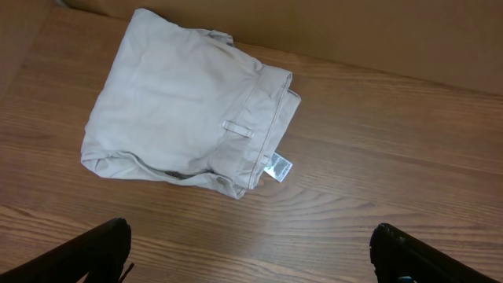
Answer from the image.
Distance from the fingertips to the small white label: thirty-four centimetres.
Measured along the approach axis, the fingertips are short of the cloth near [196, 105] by thirty-two centimetres.
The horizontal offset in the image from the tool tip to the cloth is nine centimetres to the left.
